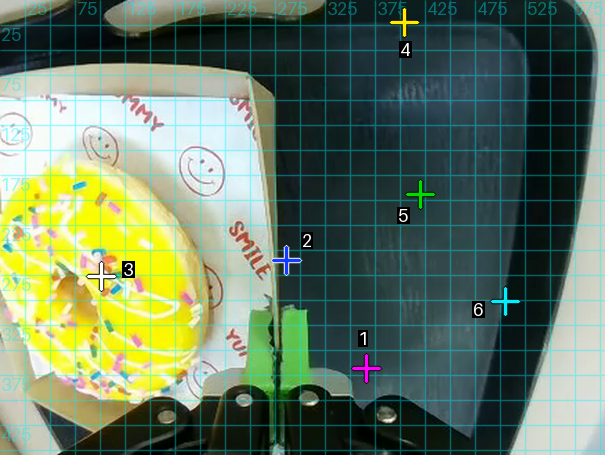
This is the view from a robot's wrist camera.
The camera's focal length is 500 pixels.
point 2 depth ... 23 cm
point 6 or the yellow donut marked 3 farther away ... Point 6
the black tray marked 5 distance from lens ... 21 cm
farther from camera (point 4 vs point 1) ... Point 1
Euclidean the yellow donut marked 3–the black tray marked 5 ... 13 cm
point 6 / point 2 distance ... 11 cm
